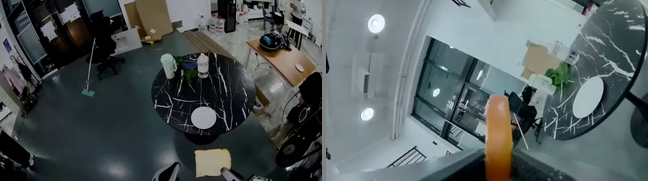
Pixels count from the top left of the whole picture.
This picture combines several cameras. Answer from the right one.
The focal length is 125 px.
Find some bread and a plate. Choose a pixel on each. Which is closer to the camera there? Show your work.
Bread: at (498, 143), depth: about 9.2 cm
Plate: at (589, 98), depth: about 36.6 cm
Depths: 9.2 < 36.6
Closer to the camera: bread
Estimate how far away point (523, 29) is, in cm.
325.4
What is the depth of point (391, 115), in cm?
427.9
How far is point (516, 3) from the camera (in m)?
3.17
